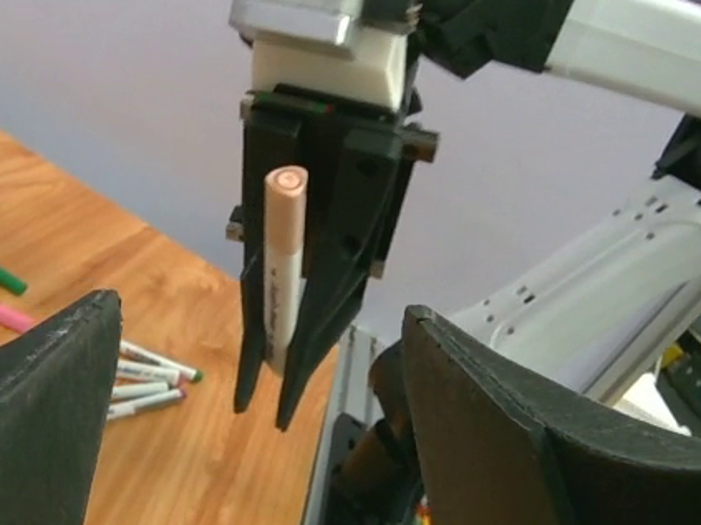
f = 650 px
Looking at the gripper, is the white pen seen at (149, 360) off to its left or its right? left
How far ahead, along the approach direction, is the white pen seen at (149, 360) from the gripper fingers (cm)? about 17.6 cm
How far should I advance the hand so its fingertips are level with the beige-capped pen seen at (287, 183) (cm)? about 5.6 cm
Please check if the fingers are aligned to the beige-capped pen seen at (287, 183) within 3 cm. yes
